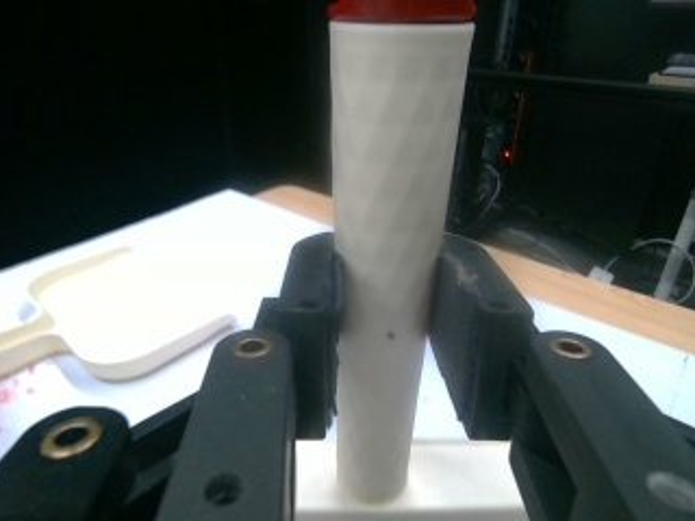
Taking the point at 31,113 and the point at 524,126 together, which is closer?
the point at 31,113

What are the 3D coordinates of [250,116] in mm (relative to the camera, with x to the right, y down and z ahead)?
(-297, -445, 1451)

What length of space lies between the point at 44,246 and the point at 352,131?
1.217m

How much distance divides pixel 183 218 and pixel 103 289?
0.155 m

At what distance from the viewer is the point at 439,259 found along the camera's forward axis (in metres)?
0.095

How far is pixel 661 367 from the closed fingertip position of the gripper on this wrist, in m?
0.299

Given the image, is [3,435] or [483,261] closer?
[483,261]

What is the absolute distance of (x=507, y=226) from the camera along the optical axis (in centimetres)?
201.9

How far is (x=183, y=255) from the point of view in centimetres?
46.9

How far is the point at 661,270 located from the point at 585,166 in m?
0.435

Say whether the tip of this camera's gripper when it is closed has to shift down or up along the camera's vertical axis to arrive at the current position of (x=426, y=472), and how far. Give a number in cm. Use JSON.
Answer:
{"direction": "down", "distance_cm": 6.1}

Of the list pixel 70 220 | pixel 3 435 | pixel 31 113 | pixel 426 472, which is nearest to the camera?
pixel 426 472

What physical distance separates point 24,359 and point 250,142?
4.072 feet

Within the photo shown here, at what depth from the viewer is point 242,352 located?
0.231 feet

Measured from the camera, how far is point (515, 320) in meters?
0.074

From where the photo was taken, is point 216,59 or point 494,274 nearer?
point 494,274

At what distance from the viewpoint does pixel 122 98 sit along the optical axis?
3.704ft

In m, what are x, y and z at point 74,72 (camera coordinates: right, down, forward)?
(-0.595, -0.410, 1.022)

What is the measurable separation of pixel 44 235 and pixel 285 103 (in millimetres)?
804

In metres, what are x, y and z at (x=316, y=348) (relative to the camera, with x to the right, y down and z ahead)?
(-0.005, 0.014, 0.076)

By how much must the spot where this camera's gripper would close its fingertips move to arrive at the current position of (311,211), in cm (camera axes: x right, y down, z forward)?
(-5.3, -6.8, 48.1)

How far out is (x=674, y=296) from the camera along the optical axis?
1.464 metres

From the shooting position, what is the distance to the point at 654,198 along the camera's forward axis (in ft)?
4.948

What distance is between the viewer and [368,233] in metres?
0.088

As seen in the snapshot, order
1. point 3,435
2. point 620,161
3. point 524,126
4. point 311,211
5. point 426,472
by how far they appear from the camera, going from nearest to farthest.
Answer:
point 426,472 → point 3,435 → point 311,211 → point 620,161 → point 524,126

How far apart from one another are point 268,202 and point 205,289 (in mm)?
227

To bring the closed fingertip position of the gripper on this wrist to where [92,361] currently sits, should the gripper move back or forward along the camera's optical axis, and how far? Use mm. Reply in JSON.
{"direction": "forward", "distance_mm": 190}
